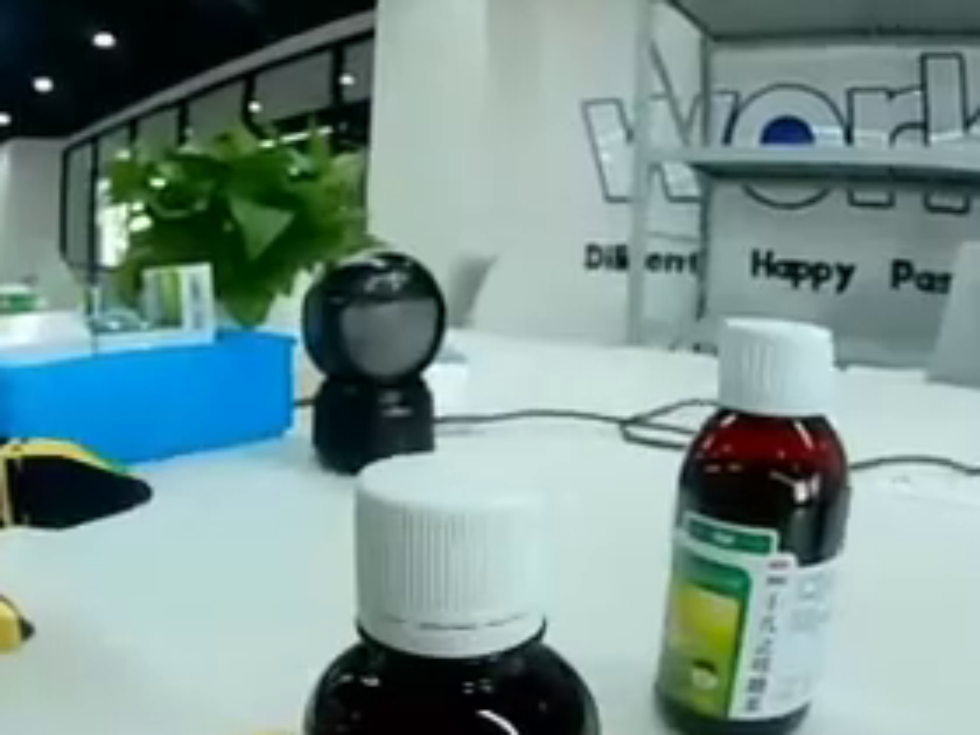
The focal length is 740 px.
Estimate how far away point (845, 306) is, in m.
2.401
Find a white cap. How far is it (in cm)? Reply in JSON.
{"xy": [442, 533], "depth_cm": 8.9}
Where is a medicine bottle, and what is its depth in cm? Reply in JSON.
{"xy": [453, 726], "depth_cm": 8.9}
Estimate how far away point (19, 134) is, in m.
5.631
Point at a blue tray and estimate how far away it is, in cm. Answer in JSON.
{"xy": [173, 400], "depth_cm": 47.4}
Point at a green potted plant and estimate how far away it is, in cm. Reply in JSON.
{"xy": [257, 208], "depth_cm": 74.7}
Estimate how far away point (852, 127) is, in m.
2.292
